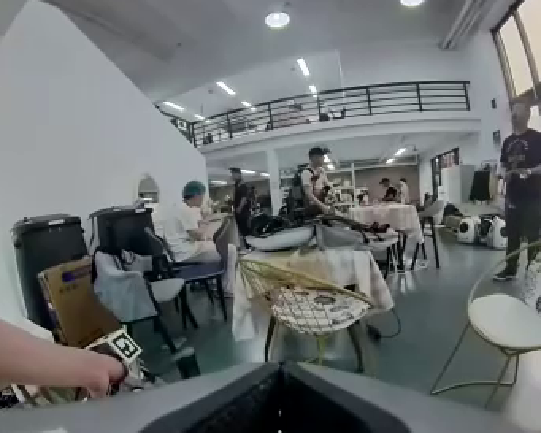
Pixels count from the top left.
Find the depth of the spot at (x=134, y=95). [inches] 126.3
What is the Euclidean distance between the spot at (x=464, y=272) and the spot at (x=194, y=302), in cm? 294.0
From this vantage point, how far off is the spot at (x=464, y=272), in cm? 213.4
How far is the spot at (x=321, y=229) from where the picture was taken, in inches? 44.5
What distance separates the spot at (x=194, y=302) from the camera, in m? 2.313
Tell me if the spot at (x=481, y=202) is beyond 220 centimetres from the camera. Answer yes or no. Yes
